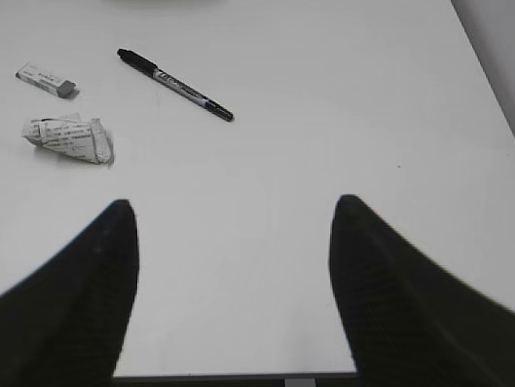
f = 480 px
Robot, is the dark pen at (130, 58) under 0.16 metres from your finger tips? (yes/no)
No

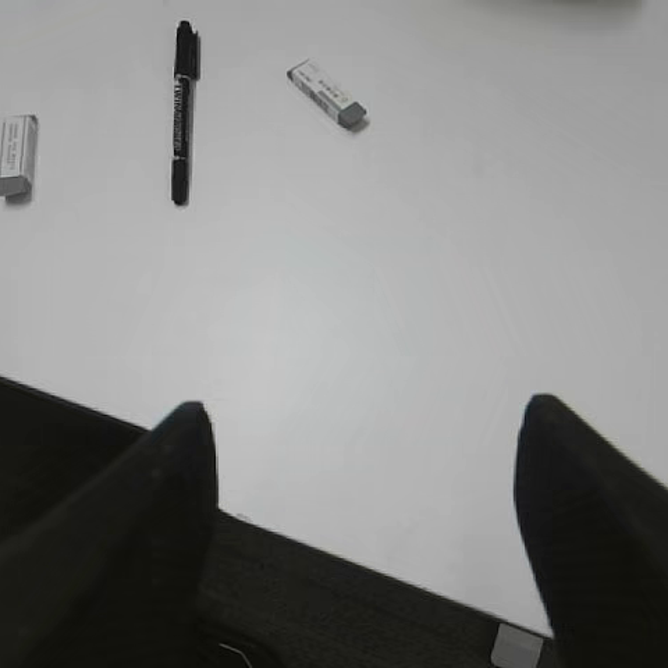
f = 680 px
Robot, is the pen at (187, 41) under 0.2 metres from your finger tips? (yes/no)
No

